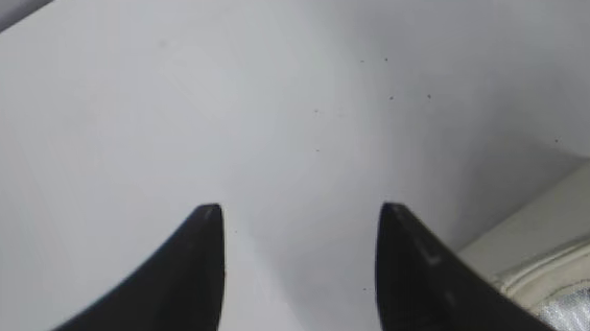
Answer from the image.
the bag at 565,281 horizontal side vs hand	right
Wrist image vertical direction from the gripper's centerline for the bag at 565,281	down
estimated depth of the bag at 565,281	23.9 cm
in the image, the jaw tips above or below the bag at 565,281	above
